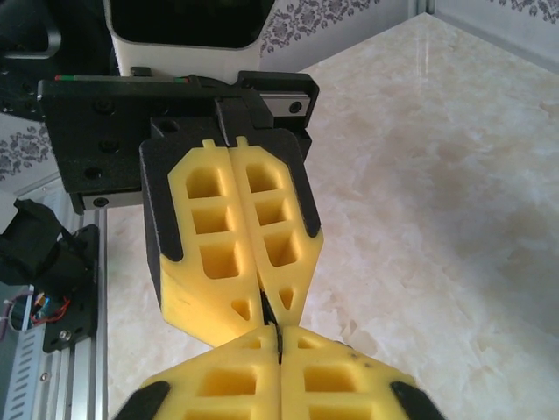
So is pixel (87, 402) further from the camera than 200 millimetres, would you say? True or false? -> true
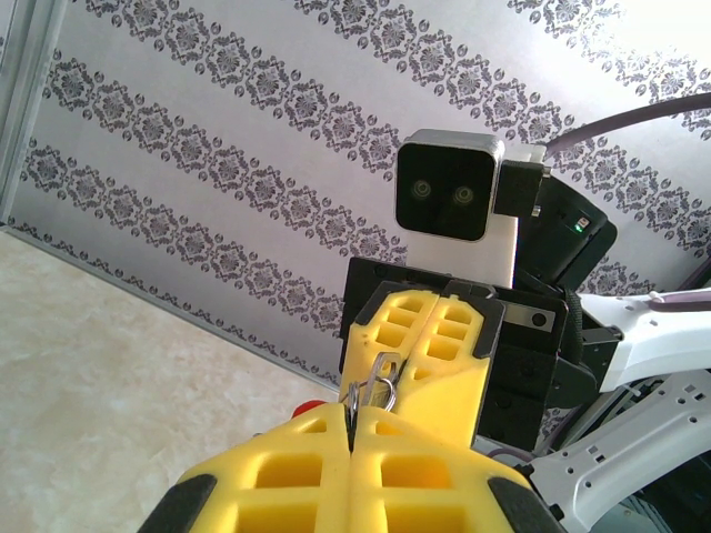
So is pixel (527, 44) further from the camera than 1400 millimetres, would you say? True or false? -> false
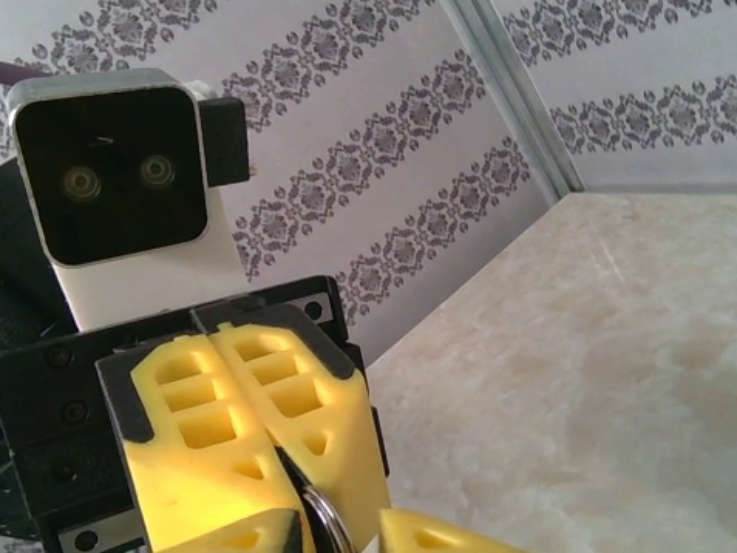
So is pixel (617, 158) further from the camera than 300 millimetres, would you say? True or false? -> true
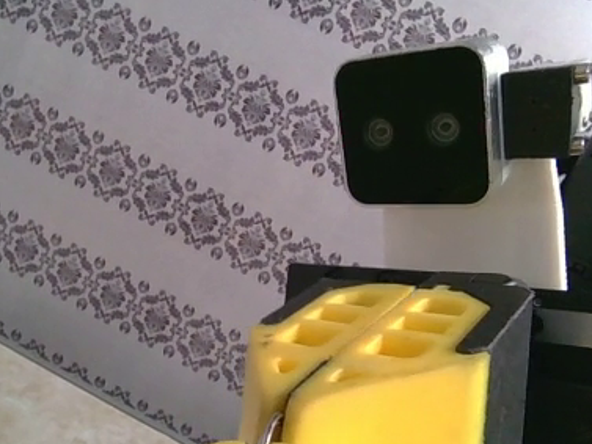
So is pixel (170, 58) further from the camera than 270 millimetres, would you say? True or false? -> true
